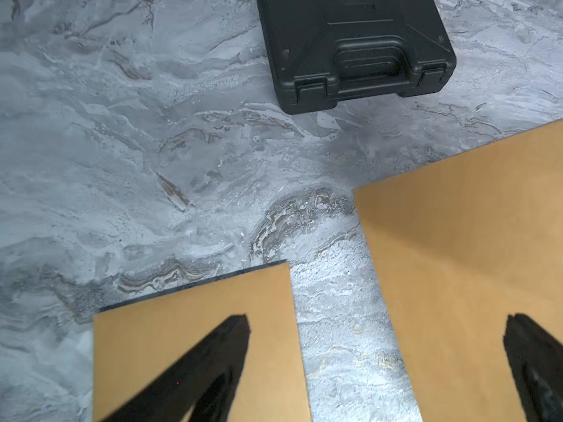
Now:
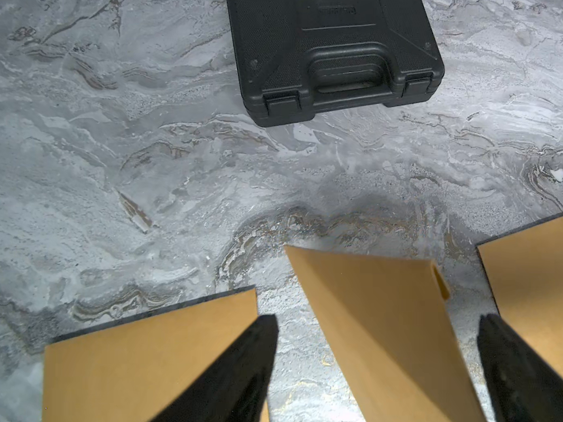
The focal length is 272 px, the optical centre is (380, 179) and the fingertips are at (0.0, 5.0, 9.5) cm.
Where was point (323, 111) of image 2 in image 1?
[345, 99]
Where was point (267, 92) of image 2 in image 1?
[299, 79]
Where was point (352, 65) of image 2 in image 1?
[372, 57]
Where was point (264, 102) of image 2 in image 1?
[295, 88]
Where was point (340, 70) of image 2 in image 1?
[361, 61]
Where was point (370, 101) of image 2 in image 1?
[388, 90]
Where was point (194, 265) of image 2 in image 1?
[230, 241]
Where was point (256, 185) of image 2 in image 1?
[284, 168]
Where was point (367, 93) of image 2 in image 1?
[386, 82]
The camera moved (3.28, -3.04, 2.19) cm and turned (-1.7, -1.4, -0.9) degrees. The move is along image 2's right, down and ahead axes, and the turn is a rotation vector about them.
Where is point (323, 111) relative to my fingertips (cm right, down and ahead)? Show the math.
In image 1: (345, 99)
Lens distortion: small
Without the rotation = (345, 99) rotated by (1.7, 1.4, 0.9) degrees = (353, 90)
Disparity in x = 353 − 323 = 30 px
Pixels from centre = 353 − 380 = -27 px
Depth = (focal length × move right − pixels from centre × move ahead) ÷ disparity = (272 × 3.28 − (-27) × 2.19) ÷ 30 = (892.16 − (-59.13)) ÷ 30 = 951.29 ÷ 30 = 31.7 cm
Right of the camera ≈ -6.6 cm
Down from the camera ≈ -7.4 cm
From the fingertips = (right, down, depth) − fingertips = (-6.6, -7.4, 31.7) − (0.0, 5.0, 9.5) = (-6.6, -12.4, 22.2) cm
Between the fingers? no
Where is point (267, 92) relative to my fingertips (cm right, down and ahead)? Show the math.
In image 1: (299, 79)
Lens distortion: small
Without the rotation = (299, 79) rotated by (1.7, 1.4, 0.9) degrees = (307, 69)
Disparity in x = 307 − 267 = 40 px
Pixels from centre = 307 − 380 = -73 px
Depth = (focal length × move right − pixels from centre × move ahead) ÷ disparity = (272 × 3.28 − (-73) × 2.19) ÷ 40 = (892.16 − (-159.87)) ÷ 40 = 1052.03 ÷ 40 = 26.3 cm
Right of the camera ≈ -10.9 cm
Down from the camera ≈ -7.8 cm
From the fingertips = (right, down, depth) − fingertips = (-10.9, -7.8, 26.3) − (0.0, 5.0, 9.5) = (-10.9, -12.8, 16.8) cm
Between the fingers? no
